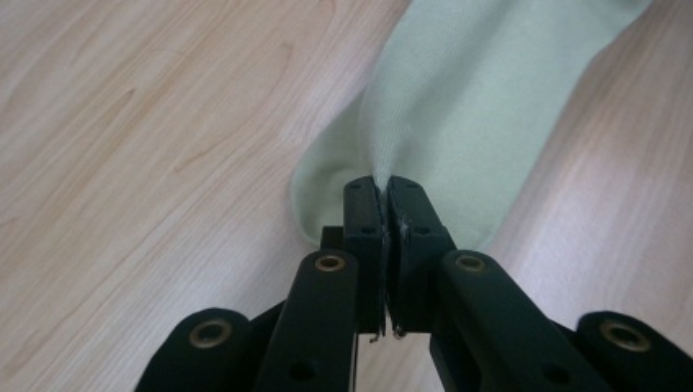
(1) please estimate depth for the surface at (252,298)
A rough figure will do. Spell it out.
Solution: Seventeen centimetres
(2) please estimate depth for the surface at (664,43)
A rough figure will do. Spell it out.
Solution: Twenty centimetres
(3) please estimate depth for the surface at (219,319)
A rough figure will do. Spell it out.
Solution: Six centimetres
